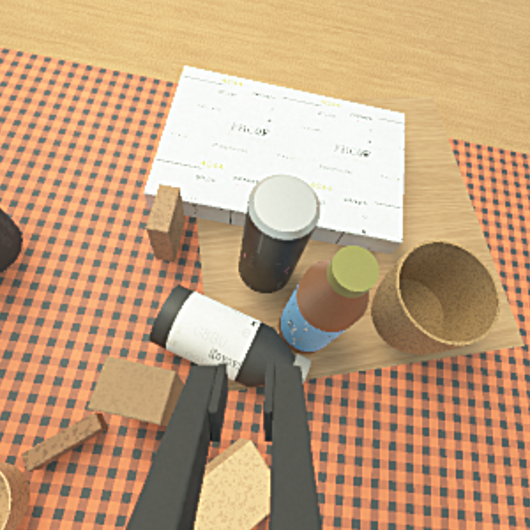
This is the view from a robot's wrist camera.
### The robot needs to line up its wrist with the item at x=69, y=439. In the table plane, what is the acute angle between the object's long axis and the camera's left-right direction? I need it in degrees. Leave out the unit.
31

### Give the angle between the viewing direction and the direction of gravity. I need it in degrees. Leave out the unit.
22

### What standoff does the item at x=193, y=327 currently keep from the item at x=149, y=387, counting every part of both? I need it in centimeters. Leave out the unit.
2.0

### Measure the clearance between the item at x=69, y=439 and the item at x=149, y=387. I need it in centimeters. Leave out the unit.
1.5

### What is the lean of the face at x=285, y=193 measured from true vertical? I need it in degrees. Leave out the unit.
90

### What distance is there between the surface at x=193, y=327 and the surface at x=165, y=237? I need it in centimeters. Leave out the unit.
8.1

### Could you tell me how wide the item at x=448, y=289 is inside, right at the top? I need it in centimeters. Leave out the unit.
8.6

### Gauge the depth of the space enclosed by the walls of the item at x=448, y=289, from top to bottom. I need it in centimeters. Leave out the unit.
7.8

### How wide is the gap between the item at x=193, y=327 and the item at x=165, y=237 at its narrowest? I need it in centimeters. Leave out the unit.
3.4

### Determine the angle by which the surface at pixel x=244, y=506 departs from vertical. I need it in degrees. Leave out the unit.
90

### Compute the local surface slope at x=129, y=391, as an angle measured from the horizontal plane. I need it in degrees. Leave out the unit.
0

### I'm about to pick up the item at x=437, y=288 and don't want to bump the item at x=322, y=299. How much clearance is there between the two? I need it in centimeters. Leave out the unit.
3.5

